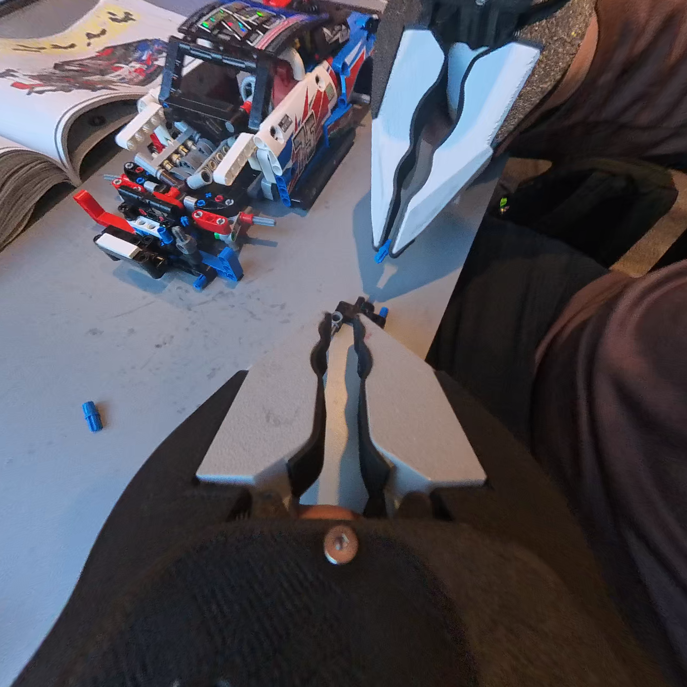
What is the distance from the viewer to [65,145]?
0.675ft

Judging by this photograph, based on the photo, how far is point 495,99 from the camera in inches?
5.15

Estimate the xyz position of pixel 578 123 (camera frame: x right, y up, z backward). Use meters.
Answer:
(0.186, 0.174, -0.228)

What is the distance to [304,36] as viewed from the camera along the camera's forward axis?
0.191 m

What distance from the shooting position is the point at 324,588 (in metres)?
0.045

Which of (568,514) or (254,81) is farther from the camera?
(254,81)

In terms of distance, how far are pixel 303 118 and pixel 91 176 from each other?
0.579ft

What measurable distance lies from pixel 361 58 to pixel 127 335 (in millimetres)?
263

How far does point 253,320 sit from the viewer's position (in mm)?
179

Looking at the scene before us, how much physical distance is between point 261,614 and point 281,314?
0.153 metres

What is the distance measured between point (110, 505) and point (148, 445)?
0.096 ft

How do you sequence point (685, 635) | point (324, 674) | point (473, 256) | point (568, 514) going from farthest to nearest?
point (473, 256)
point (685, 635)
point (568, 514)
point (324, 674)

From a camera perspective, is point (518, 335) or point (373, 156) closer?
point (373, 156)

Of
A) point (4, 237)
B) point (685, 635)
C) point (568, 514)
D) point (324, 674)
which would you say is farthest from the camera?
point (4, 237)

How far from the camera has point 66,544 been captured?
13.1 cm

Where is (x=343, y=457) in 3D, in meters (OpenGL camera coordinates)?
(0.000, -0.059, -0.148)

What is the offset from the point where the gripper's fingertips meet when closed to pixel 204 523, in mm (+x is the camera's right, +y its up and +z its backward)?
(-27, -50, 96)

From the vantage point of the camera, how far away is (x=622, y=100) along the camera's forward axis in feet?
0.695

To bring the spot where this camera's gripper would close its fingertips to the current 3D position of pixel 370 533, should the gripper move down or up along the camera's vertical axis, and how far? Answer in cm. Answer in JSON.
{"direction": "down", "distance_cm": 4.9}

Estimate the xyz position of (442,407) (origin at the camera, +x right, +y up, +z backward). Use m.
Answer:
(0.028, -0.018, -0.082)

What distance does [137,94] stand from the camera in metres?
0.235

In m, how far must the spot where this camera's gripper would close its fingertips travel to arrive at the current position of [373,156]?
0.086

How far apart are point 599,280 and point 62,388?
0.447 metres

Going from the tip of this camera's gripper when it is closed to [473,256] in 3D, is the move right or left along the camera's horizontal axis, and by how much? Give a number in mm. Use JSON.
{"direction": "right", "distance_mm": 141}

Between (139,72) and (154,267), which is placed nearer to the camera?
(154,267)

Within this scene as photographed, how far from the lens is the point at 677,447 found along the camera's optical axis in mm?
147

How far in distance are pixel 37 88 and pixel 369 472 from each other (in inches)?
13.81
